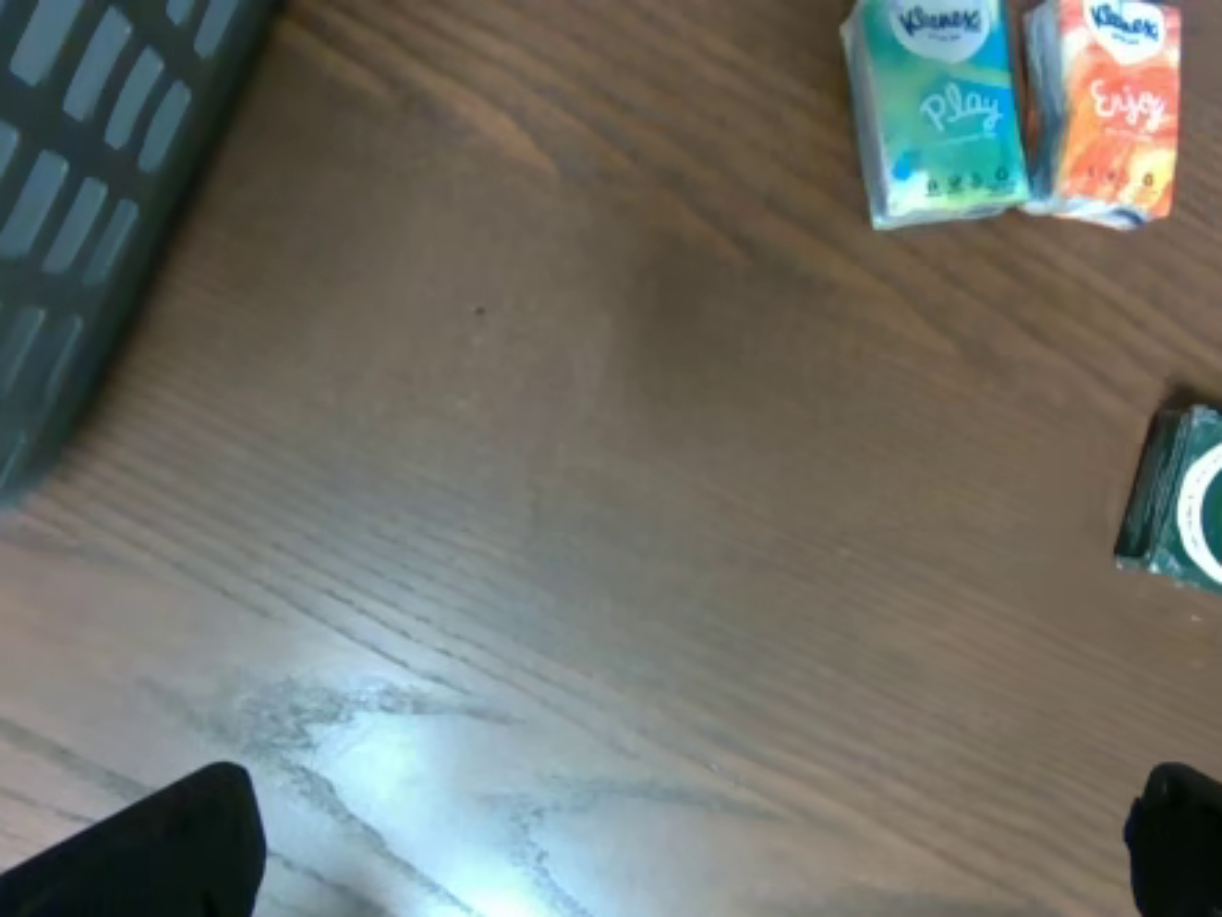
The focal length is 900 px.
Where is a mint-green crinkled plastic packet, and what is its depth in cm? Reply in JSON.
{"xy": [937, 112], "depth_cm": 29.9}
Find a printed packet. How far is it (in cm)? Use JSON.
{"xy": [1104, 42], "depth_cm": 30.2}
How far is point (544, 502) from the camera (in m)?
0.320
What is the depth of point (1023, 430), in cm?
33.9
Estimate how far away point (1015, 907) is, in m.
0.345
